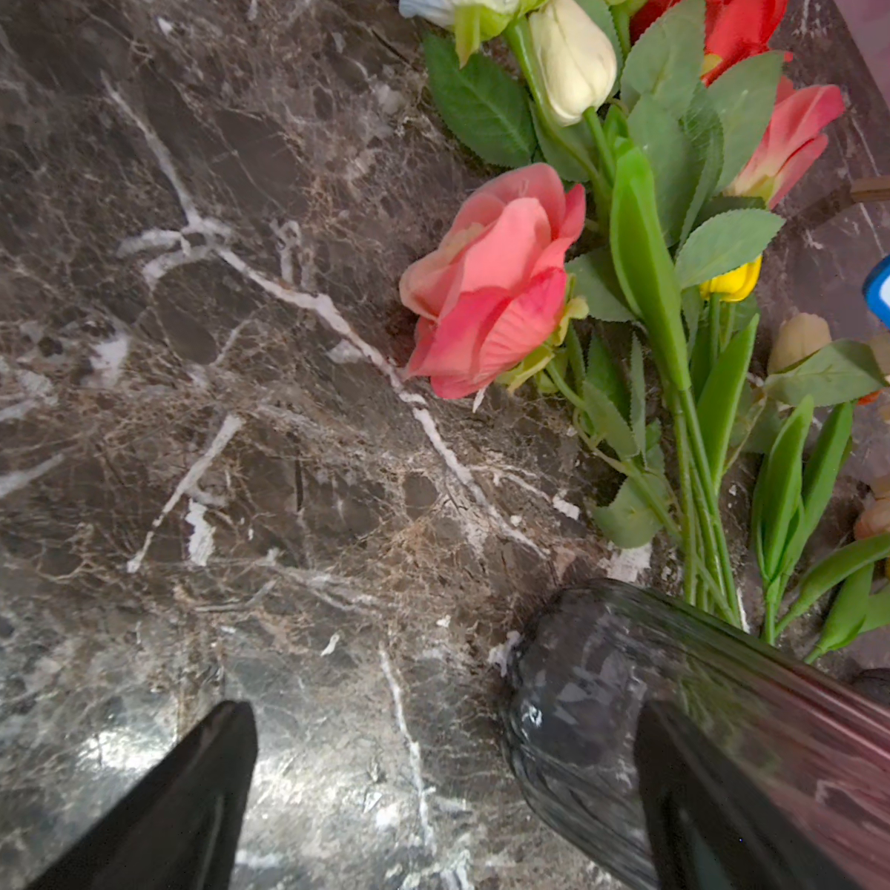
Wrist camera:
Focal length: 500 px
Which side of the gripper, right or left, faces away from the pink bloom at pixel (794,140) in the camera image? Left.
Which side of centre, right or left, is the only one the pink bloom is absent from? Left.
